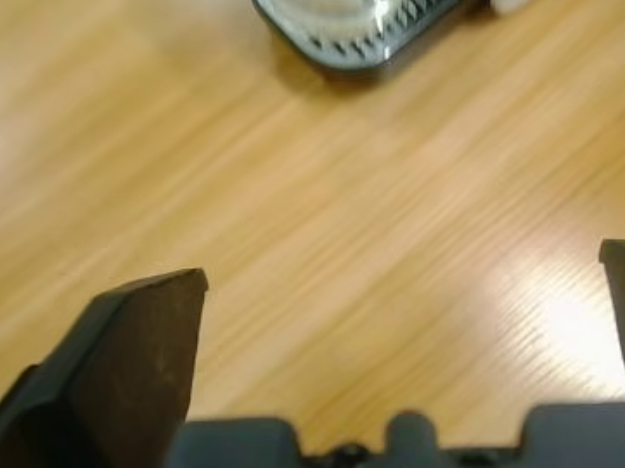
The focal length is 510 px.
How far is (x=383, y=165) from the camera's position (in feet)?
0.834

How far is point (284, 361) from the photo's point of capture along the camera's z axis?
0.232 meters

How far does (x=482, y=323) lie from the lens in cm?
22.8

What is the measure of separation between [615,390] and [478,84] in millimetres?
164

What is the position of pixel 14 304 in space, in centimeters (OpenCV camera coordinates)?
(-13.2, 3.3, 25.1)

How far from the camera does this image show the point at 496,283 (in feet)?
0.764

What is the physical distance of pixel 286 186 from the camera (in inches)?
10.06

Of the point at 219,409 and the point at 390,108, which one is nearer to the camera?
the point at 219,409

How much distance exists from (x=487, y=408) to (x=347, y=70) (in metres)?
0.165

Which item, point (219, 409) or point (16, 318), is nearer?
point (219, 409)

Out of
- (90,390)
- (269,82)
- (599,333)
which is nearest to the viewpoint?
(90,390)

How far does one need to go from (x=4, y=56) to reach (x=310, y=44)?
15.1cm

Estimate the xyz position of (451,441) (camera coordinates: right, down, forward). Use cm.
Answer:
(6.1, 9.2, 21.5)

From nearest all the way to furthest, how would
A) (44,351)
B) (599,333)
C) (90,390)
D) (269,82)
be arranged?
(90,390)
(599,333)
(44,351)
(269,82)

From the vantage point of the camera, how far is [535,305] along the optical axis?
228 millimetres

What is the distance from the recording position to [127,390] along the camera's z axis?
0.094 meters

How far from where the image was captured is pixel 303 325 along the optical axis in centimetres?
23.6

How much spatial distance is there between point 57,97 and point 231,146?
85mm

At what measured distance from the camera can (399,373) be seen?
0.226 meters

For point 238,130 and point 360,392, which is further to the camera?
point 238,130

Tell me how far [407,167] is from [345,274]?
61mm

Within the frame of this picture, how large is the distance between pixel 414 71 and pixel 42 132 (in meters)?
0.180

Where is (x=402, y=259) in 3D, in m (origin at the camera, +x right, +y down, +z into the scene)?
(0.042, 0.012, 0.241)
